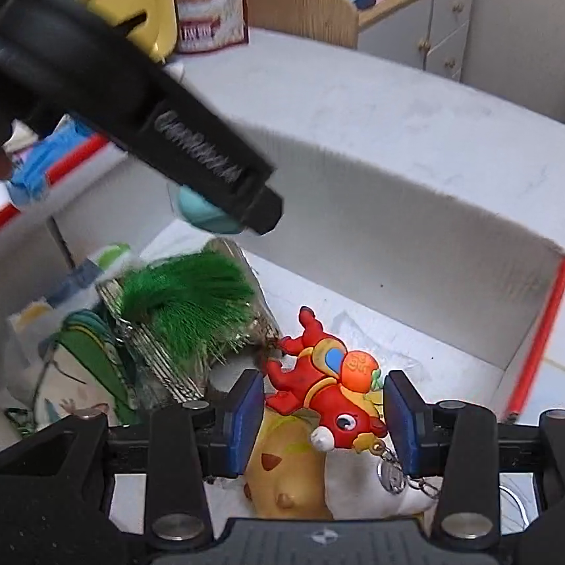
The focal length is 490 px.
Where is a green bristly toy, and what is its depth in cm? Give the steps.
Location: (189, 306)
Opposite edges: (146, 329), (241, 268)
Apparent span = √((241 - 146)² + (329 - 268)²) = 113 px
Physical span ≈ 6.2 cm
Distance = focal length × physical span / apparent span = 490 × 6.2 / 113 = 26.9 cm
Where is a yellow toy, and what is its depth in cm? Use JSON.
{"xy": [288, 474], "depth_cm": 19.8}
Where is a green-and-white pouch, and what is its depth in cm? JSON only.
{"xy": [83, 363], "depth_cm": 20.9}
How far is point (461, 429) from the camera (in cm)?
8.6
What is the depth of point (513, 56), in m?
1.028
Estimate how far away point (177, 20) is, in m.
0.532
